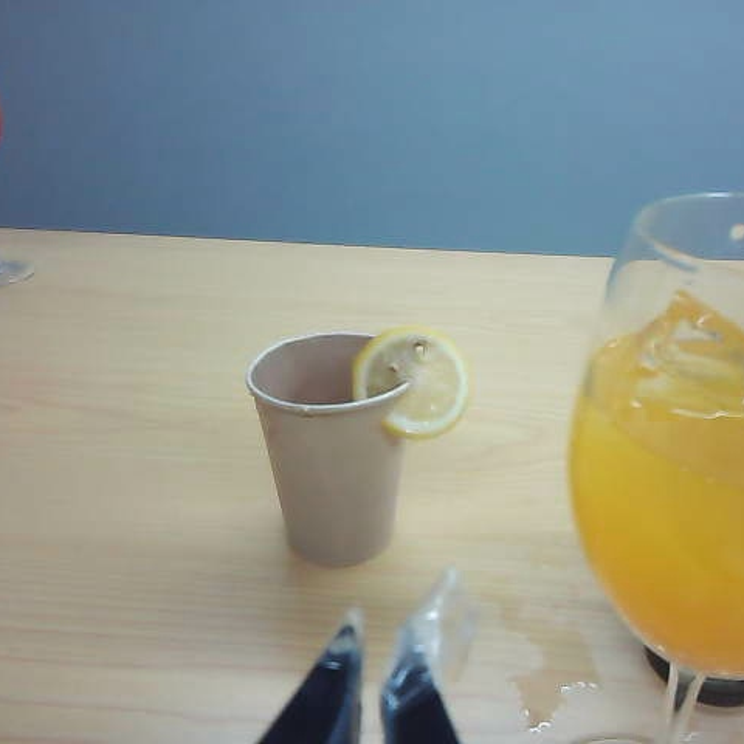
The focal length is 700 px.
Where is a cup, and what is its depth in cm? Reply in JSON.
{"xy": [332, 453], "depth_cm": 29.5}
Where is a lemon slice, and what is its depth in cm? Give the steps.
Pixel: (416, 355)
Endpoints: (372, 340), (457, 420)
Apparent span = sqrt((457 - 372)**2 + (420 - 340)**2) = 117 px
Real span ~ 5.1 cm
Depth = focal length * real span / apparent span = 700 * 5.1 / 117 = 30.5 cm
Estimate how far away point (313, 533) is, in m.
0.32
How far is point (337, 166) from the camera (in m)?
0.73
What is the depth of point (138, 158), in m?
0.75
